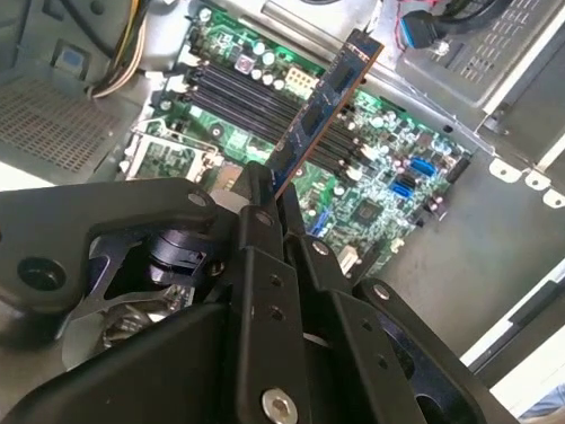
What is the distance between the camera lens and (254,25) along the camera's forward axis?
0.318 m

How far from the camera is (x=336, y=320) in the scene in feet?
0.301

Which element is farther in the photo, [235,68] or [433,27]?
[235,68]

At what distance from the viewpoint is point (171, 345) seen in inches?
2.83

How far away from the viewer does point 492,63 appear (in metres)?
0.229

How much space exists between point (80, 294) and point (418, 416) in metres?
0.058

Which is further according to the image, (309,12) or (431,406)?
(309,12)

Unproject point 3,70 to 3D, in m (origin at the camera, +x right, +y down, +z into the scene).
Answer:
(-0.185, -0.094, 0.280)

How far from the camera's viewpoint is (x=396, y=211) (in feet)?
1.289

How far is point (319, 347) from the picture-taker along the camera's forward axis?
0.295 ft

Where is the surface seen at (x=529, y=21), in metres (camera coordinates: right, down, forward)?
(0.116, -0.089, 0.215)

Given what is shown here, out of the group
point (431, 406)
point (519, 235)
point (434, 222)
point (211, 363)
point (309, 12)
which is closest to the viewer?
point (211, 363)

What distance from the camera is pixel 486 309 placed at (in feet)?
0.989

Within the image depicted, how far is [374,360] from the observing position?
82mm

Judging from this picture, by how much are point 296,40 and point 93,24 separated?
14.8cm

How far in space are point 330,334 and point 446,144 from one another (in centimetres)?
30.4

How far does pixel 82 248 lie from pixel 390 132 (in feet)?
1.028

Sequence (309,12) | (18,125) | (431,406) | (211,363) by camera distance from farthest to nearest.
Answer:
(309,12), (18,125), (431,406), (211,363)

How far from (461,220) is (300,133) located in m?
0.248

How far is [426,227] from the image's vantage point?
392mm

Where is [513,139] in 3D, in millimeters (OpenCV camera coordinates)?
(174, -55, 347)

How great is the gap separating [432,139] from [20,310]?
1.129 feet

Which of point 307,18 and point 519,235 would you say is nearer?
point 519,235
